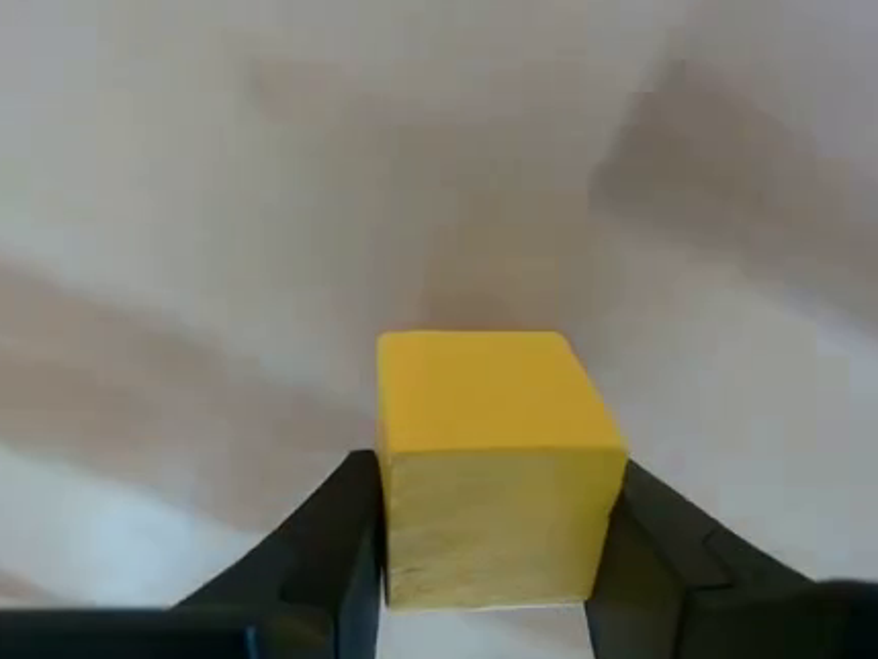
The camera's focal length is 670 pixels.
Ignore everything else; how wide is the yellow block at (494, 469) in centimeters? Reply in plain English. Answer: To grasp the yellow block at (494, 469), the gripper must open about 3.1 cm.
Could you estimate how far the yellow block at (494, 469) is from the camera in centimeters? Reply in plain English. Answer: From the lens, the yellow block at (494, 469) is about 8.5 cm away.
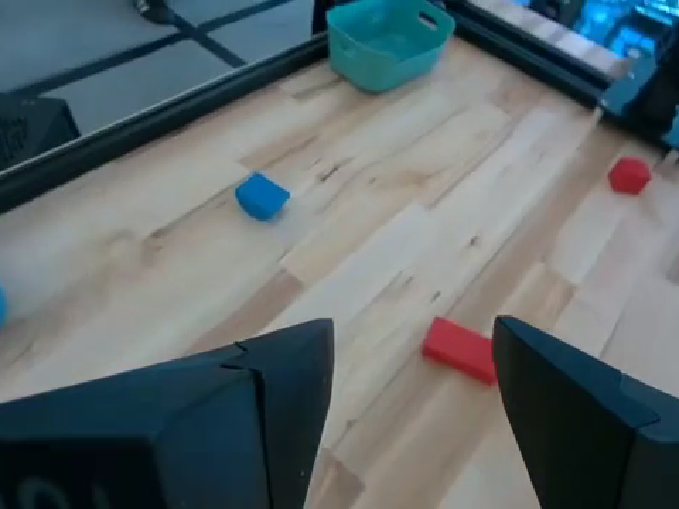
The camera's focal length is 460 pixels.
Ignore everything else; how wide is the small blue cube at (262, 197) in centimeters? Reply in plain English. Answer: To grasp the small blue cube at (262, 197), the gripper must open about 4.4 cm.
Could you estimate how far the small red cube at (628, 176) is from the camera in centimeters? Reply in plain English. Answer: From the lens, the small red cube at (628, 176) is about 51.2 cm away.
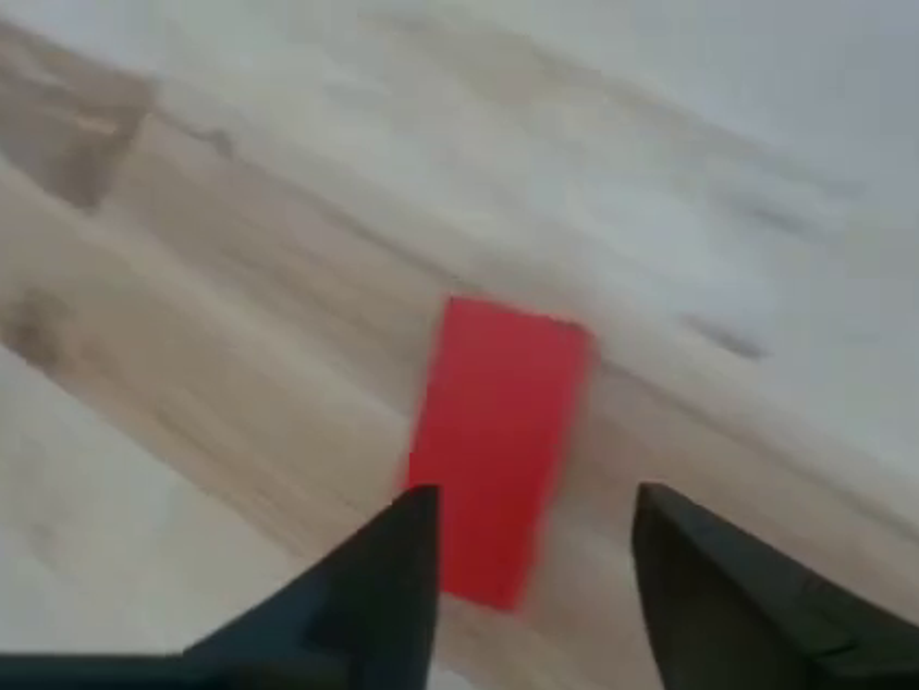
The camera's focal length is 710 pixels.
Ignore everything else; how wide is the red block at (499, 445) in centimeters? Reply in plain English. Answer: To grasp the red block at (499, 445), the gripper must open about 3.2 cm.
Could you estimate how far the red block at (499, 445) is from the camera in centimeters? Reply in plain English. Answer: From the lens, the red block at (499, 445) is about 14.4 cm away.
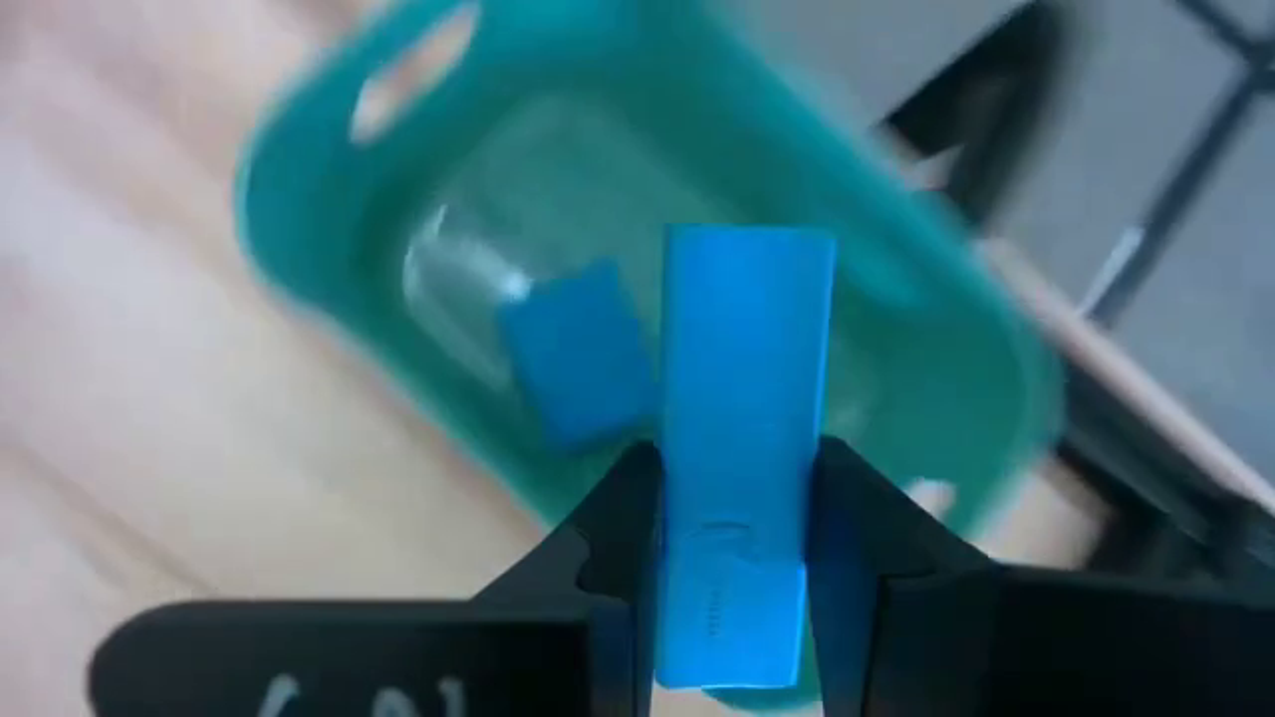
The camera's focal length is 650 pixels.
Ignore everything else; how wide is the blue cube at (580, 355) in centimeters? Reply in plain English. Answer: To grasp the blue cube at (580, 355), the gripper must open about 3.2 cm.
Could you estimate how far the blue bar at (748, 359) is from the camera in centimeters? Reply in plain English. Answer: From the lens, the blue bar at (748, 359) is about 9.3 cm away.
